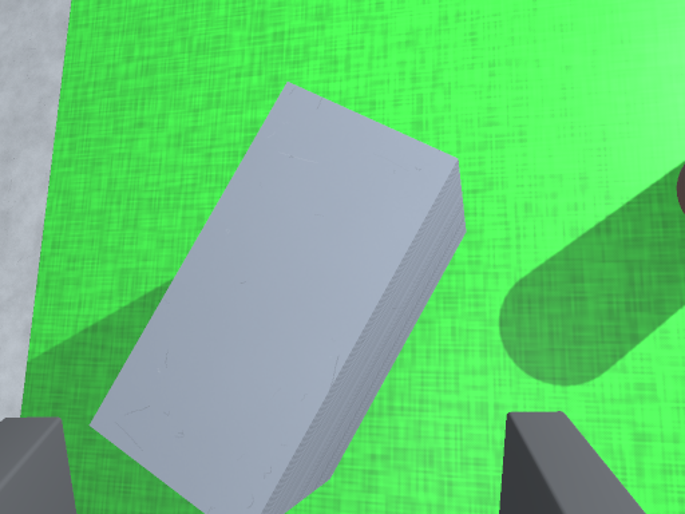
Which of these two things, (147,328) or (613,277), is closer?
(147,328)

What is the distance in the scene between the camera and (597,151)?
226 mm

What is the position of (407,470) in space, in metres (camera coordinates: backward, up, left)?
(-0.220, -0.082, -0.025)

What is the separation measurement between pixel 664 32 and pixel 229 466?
22.8 centimetres

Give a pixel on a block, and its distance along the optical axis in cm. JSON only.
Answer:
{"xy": [288, 309], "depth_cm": 15.3}

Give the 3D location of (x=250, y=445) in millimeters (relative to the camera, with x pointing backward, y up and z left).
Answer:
(-149, -49, 24)

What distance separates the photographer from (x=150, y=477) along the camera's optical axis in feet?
0.801

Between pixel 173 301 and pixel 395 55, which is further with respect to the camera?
pixel 395 55

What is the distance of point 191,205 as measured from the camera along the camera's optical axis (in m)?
0.264

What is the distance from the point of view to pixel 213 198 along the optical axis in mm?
262

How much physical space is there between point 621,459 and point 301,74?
8.07 inches

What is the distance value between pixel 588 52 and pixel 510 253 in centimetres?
8.9

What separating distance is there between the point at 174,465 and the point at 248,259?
5.8 centimetres

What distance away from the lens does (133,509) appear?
243 mm

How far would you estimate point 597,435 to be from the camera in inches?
8.16

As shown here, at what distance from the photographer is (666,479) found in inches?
7.86

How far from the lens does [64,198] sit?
0.921ft

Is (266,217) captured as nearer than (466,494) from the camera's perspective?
Yes
